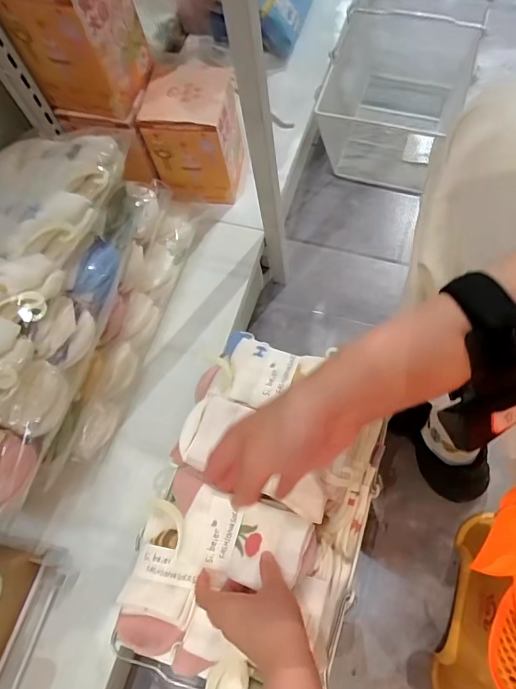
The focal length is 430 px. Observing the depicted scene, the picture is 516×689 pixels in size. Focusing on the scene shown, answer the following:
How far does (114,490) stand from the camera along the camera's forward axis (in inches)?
22.12

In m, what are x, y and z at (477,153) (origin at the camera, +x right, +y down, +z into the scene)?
(0.149, -0.127, 0.294)

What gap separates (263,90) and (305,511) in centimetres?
44.9

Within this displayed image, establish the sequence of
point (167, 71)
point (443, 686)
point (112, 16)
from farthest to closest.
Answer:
point (167, 71) → point (112, 16) → point (443, 686)

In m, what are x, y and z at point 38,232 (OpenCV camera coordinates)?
(-0.220, -0.110, 0.488)

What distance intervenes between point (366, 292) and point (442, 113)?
0.471 m

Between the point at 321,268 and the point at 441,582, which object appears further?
the point at 321,268

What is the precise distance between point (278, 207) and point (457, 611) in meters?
0.594

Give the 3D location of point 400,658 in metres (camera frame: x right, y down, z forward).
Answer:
(0.193, 0.426, 0.523)

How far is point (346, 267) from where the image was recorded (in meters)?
0.816

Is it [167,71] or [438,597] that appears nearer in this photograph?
[438,597]

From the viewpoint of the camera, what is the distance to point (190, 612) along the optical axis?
421 mm

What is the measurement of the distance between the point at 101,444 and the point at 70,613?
20.3 cm

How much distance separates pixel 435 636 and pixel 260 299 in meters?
0.594

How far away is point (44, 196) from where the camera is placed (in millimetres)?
507

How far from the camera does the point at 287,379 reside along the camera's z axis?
0.468 metres

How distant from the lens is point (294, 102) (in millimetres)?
875

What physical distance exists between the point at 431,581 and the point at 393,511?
0.353ft

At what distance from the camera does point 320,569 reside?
426 mm

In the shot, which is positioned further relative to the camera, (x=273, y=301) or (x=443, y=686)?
(x=273, y=301)

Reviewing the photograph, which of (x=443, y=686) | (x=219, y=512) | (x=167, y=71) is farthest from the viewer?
(x=167, y=71)

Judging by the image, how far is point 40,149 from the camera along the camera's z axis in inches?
21.25

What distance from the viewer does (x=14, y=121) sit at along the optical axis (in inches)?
24.44
